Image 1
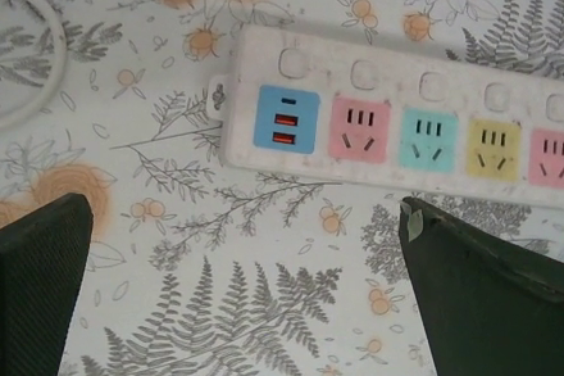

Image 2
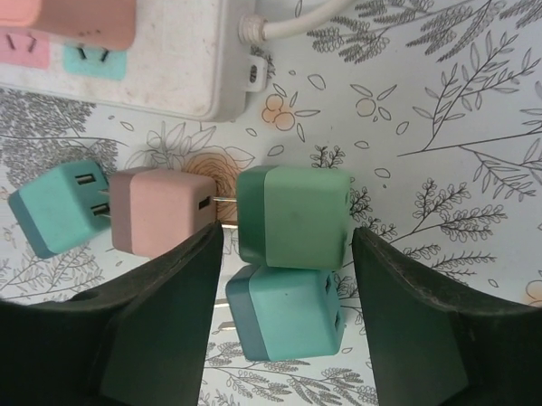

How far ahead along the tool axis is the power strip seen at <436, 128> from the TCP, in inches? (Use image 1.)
~4.4 inches
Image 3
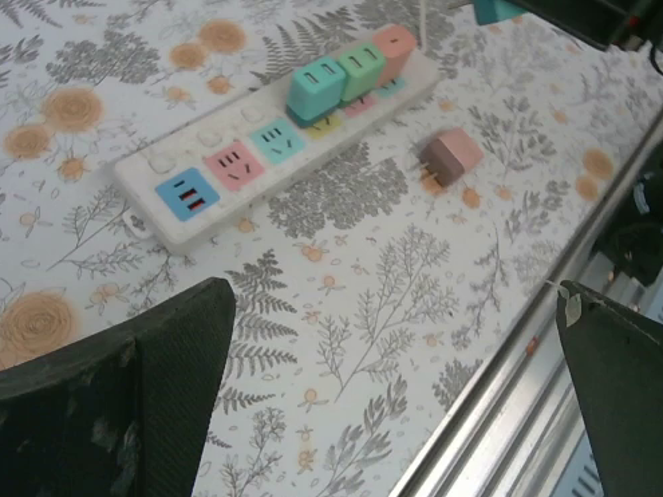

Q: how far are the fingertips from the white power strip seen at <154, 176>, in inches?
~11.5 inches
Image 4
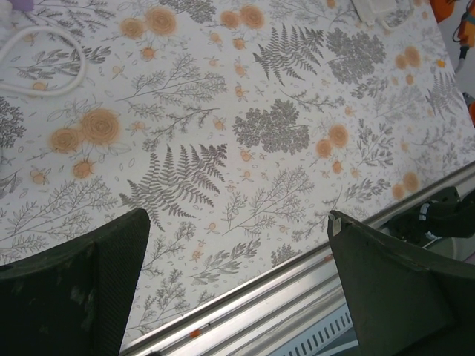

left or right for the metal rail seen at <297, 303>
Right
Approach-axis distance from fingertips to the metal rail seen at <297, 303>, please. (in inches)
~2.0 inches
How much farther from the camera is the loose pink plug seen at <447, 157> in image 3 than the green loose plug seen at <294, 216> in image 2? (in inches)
13.2 inches
